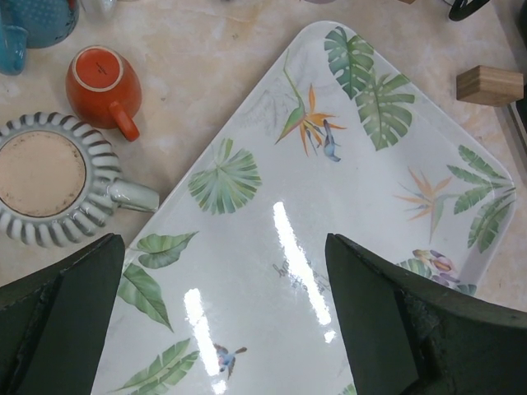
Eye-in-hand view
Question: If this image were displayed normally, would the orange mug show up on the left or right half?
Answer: Left.

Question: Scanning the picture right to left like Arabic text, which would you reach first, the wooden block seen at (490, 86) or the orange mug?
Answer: The wooden block.

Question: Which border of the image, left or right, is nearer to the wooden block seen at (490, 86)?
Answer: Right.

